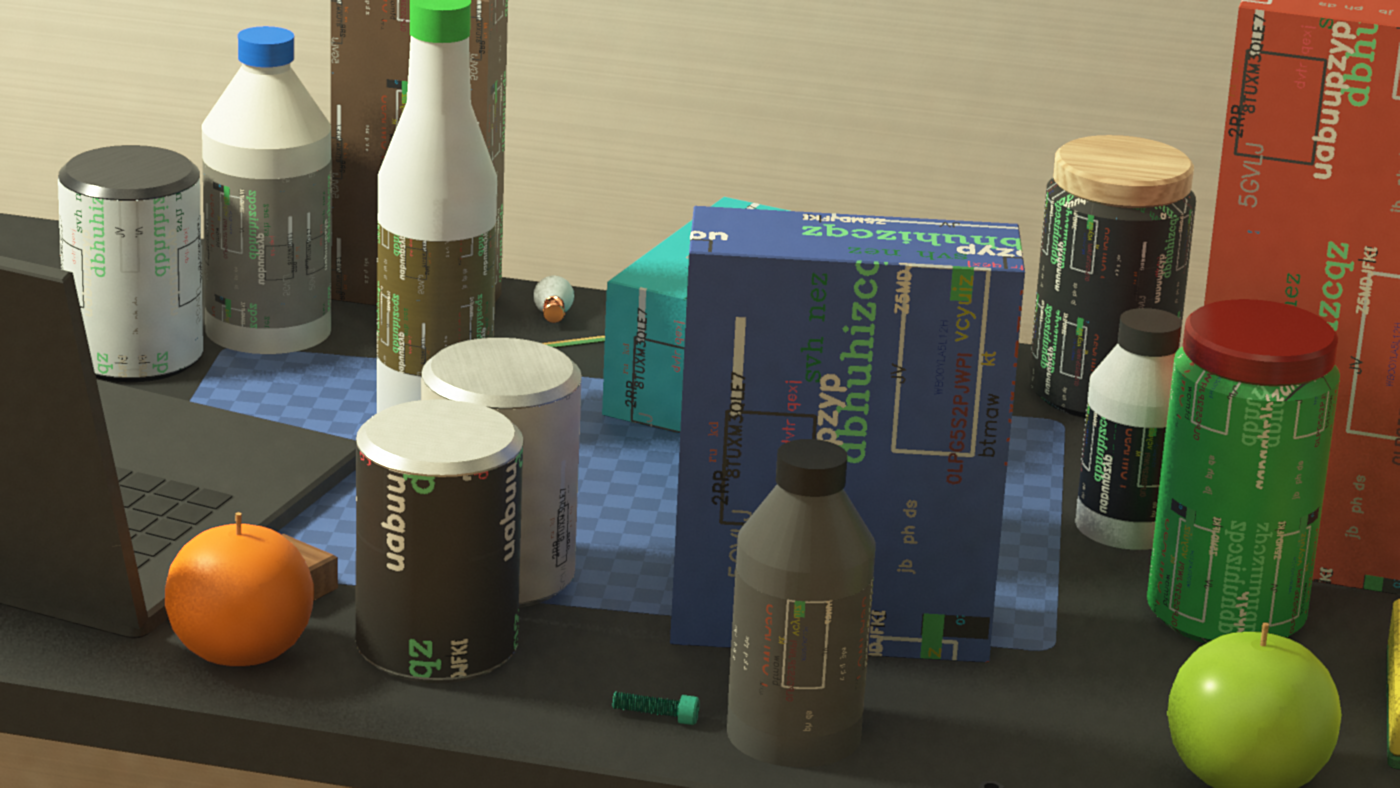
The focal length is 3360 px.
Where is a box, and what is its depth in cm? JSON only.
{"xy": [862, 380], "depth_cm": 149.1}
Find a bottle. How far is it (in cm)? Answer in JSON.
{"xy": [801, 615], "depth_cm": 142.5}
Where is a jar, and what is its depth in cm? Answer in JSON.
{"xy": [1243, 469], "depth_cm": 152.9}
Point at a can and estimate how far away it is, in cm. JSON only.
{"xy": [438, 540], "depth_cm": 147.4}
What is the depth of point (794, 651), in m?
1.43
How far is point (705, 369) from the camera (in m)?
1.49
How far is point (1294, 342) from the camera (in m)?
1.53
